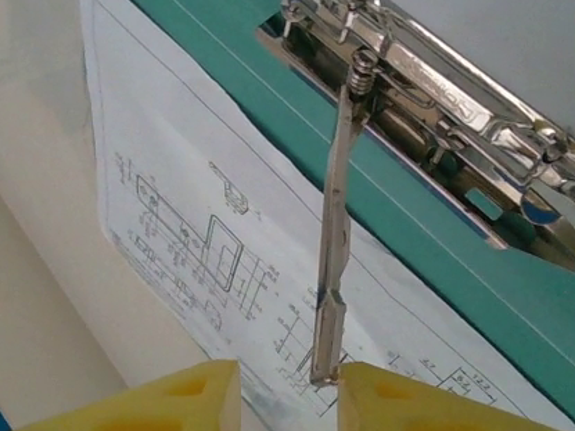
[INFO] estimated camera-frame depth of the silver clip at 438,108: 12.1cm
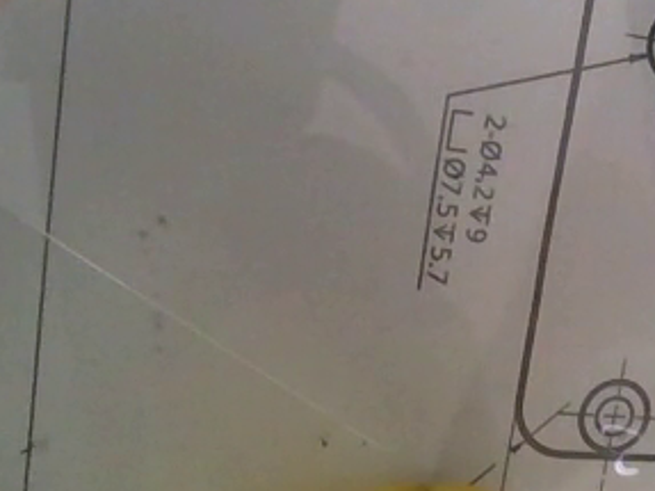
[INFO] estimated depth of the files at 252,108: 8.4cm
